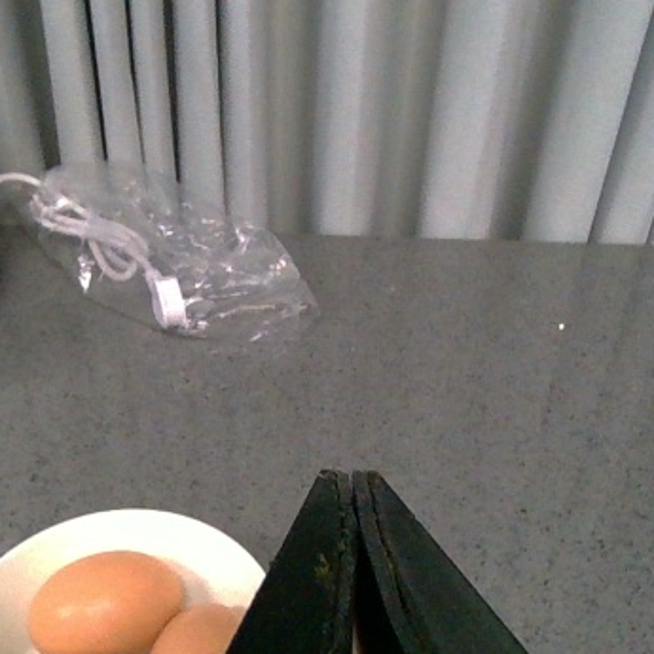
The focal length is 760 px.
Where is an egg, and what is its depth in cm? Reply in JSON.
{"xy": [103, 609], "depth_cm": 27.4}
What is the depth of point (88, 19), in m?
0.551
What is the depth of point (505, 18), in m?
0.530
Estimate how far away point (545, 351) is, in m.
0.489
